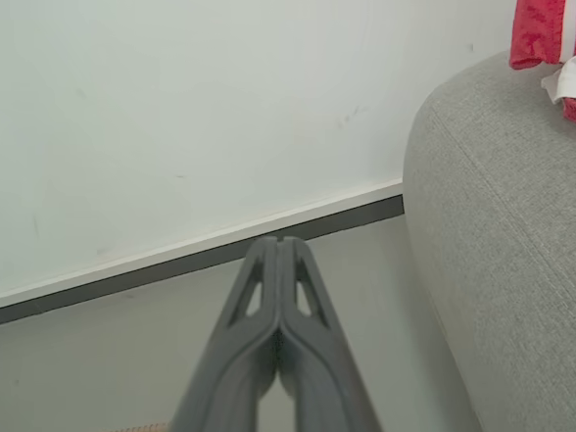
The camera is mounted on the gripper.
What's the camera depth reading for the point at (x=216, y=105) in m?
0.726 m

depth from camera for the point at (x=124, y=120)
Give it in m.
0.733 m

Please report the distance between the lens and the point at (x=384, y=368). Give it in m.
0.623 m

